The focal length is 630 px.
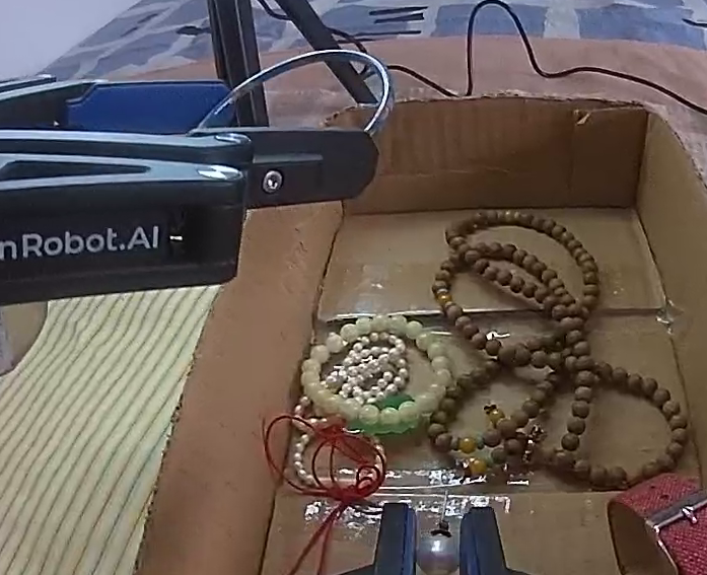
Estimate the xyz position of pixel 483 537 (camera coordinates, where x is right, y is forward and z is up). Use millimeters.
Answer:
(22, 98, -42)

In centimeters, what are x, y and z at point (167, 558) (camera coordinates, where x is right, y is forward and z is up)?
(-5.3, 15.7, -7.3)

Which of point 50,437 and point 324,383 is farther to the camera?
point 50,437

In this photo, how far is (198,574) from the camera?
0.546 feet

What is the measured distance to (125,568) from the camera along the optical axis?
0.707 ft

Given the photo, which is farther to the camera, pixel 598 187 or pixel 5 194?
pixel 598 187

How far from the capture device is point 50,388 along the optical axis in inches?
11.71

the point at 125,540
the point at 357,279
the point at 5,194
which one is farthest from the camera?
the point at 357,279

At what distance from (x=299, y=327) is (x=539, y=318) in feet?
0.332

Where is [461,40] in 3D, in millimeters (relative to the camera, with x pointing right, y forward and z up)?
(87, 505, 216)

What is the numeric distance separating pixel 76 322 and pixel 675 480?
0.308 m

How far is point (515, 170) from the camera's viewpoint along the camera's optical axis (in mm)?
302

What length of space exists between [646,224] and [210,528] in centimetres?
23.4

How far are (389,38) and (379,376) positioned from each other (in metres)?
0.435

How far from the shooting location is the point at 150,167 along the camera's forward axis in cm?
10.0

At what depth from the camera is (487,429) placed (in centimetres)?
22.0

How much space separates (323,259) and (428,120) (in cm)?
8.5

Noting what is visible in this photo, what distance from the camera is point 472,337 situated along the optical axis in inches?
9.71

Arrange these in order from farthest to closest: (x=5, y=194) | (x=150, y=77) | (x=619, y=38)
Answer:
(x=150, y=77)
(x=619, y=38)
(x=5, y=194)

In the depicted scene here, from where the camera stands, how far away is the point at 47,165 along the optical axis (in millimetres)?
93

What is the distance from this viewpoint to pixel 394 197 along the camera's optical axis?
1.062ft

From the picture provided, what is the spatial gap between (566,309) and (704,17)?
1.652 ft
